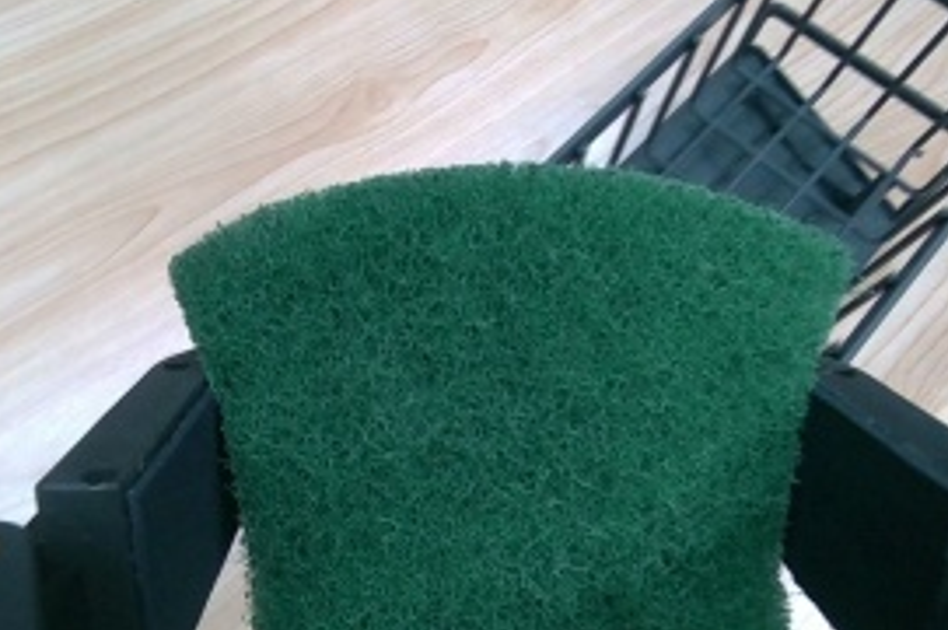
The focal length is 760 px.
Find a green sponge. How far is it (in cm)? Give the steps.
Position in the image: (508, 341)
Endpoints: (232, 465), (792, 465)
Apparent size = 792 − 232 = 560 px
True size ≈ 5.5 cm
Depth = focal length × true size / apparent size = 760 × 5.5 / 560 = 7.5 cm
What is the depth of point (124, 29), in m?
0.335
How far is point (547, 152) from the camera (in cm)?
32.3
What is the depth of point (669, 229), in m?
0.071
